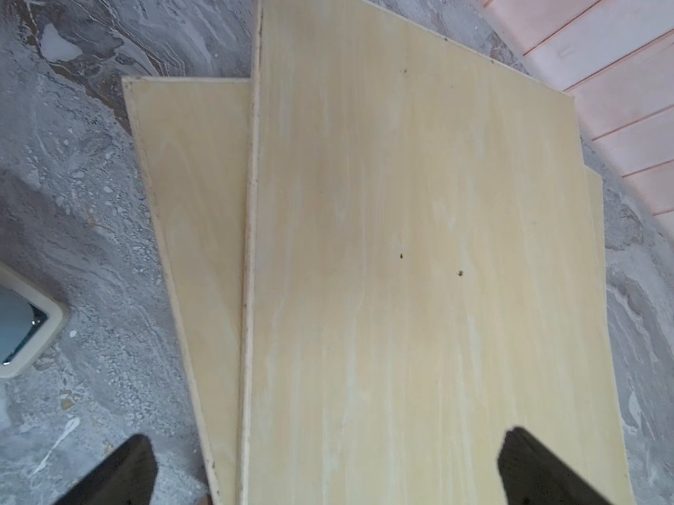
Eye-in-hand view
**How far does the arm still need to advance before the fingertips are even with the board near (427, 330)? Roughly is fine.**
Looks like 4 in.

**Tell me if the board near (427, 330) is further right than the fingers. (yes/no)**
Yes.

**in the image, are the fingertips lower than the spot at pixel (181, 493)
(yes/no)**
No.

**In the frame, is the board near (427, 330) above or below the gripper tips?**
The board near (427, 330) appears above the gripper tips in the frame.

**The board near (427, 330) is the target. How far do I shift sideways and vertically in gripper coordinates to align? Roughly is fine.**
It's 2 in right and 2 in down.

